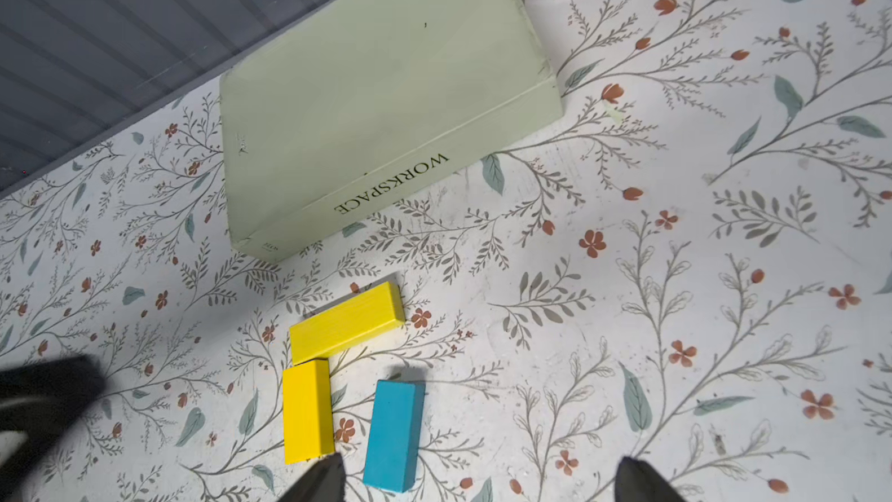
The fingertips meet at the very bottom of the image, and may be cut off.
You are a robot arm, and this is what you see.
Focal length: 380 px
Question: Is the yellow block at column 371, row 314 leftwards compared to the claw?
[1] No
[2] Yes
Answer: 2

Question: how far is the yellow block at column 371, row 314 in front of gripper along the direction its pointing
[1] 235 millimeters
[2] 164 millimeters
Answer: 2

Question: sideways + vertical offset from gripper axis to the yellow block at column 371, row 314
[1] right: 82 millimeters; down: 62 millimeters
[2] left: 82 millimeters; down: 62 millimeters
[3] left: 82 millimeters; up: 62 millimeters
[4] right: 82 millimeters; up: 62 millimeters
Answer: 2

